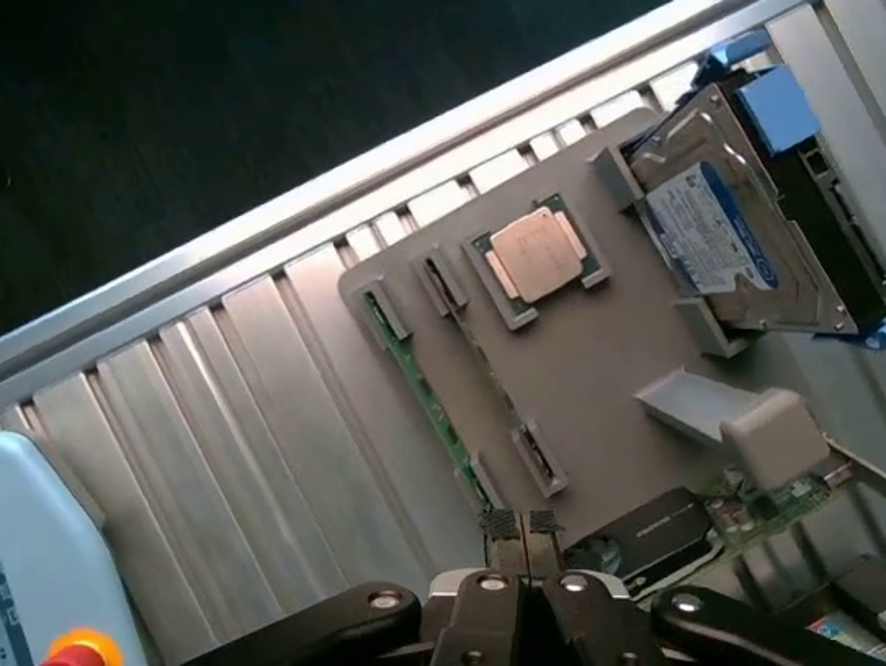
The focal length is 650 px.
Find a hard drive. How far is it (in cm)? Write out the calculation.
Location: (757, 233)
Endpoints: (686, 102), (815, 332)
Size in pixels = √((815 − 686)² + (332 − 102)²) = 264 px
Real size ≈ 10.2 cm
Distance from the camera = focal length × real size / size in pixels = 650 × 10.2 / 264 = 25.1 cm
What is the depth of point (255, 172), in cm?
120.5
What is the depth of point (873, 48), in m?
0.39
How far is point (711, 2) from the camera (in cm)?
38.5
